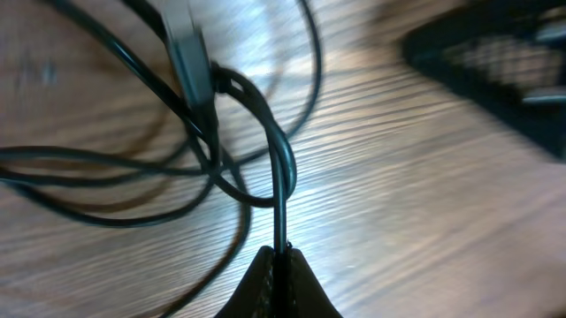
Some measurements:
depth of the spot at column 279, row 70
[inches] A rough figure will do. 6
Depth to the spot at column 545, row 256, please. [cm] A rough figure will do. 29
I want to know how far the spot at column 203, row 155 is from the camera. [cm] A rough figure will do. 16
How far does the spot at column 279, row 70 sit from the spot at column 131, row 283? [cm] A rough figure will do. 16
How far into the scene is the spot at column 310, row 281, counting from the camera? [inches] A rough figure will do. 3
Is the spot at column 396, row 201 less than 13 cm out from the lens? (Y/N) N
